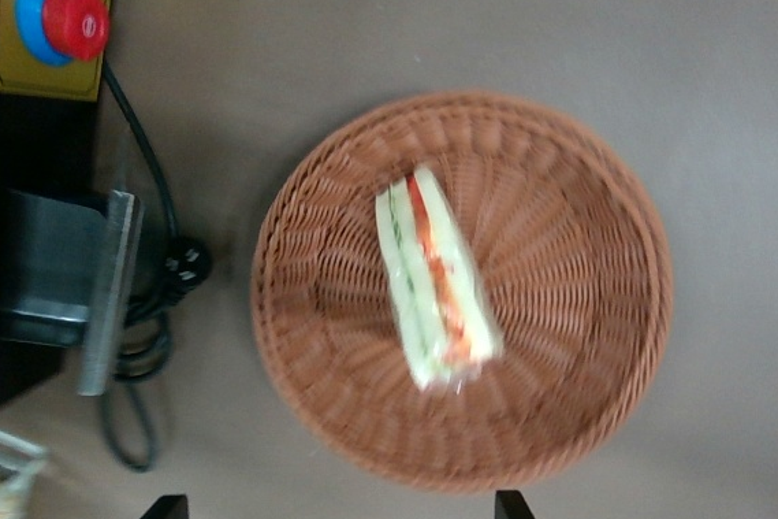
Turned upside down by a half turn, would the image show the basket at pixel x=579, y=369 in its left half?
Yes
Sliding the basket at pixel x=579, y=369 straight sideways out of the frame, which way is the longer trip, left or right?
Left
